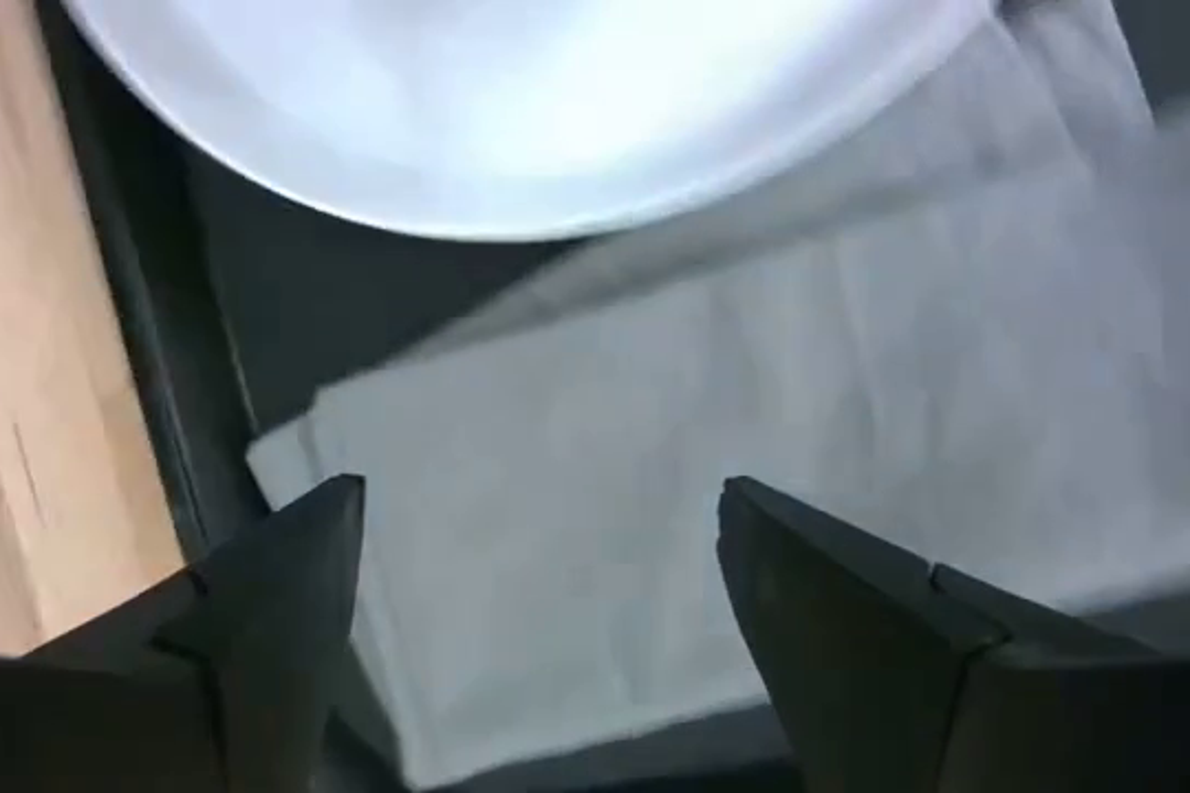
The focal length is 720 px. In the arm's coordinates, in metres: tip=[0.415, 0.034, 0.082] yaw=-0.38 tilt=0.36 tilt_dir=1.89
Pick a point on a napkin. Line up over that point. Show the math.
Napkin: at (668, 419)
Spot straight below the gripper: (602, 442)
Offset right in the picture ≈ 0.017 m
Offset up in the picture ≈ 0.006 m
Picture right, in the arm's axes = (cos(yaw), sin(yaw)) = (cos(-0.38), sin(-0.38)) = (0.929, -0.371)
Picture up, in the arm's axes = (-sin(yaw), cos(yaw)) = (0.371, 0.929)
Move = offset right × picture right + offset up × picture up = 0.017 × (0.929, -0.371) + 0.006 × (0.371, 0.929) = (0.018, -0.001) m
Goal = tip + move = (0.415, 0.034) + (0.018, -0.001) = (0.433, 0.033) m
Distance to move = √(0.018² + (-0.001)²) = 0.018 m
Lined up before moving (within 0.02 m)? 0.018 < 0.02, so yes
